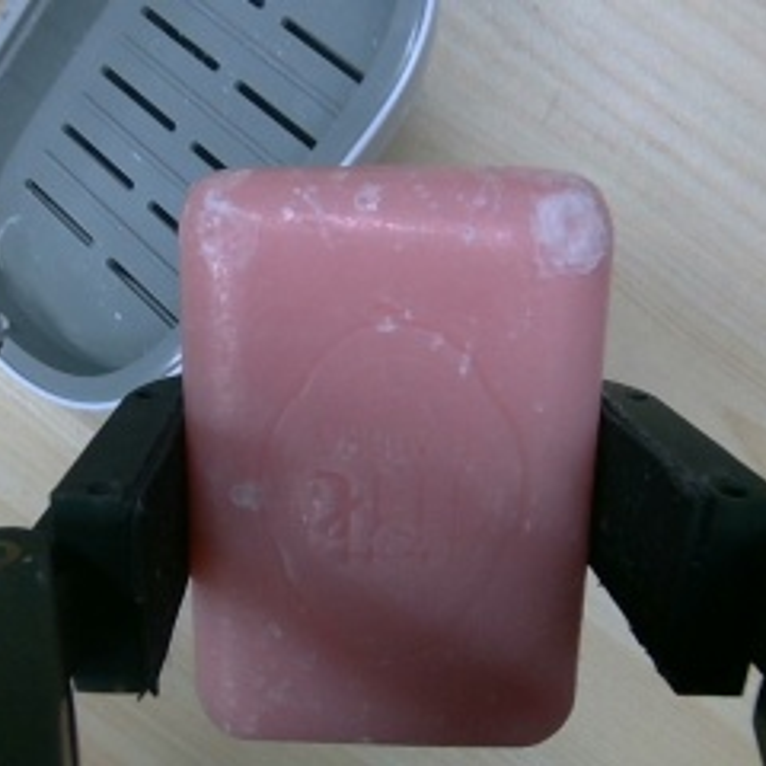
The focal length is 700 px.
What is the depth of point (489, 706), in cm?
8.3
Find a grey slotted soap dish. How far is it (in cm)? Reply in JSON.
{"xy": [59, 106], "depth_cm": 16.7}
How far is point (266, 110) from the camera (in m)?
0.152
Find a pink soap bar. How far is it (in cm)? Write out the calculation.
Position in the image: (397, 285)
Edge pixels: (193, 458), (592, 458)
Span in pixels = 592 − 193 = 399 px
Actual span ≈ 4.6 cm
Distance from the camera = focal length × actual span / span in pixels = 700 × 4.6 / 399 = 8.1 cm
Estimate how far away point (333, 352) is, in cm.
7.7
